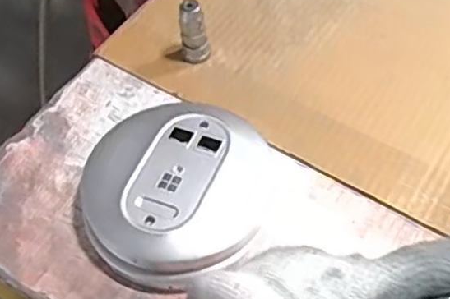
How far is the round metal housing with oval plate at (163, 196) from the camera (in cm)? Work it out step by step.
Endpoints: (77, 196), (272, 196)
True size ≈ 14.1 cm
Apparent size = 272 − 77 = 195 px
Focal length ≈ 630 px
Depth = focal length × true size ÷ apparent size = 630 × 14.1 ÷ 195 = 45.6 cm
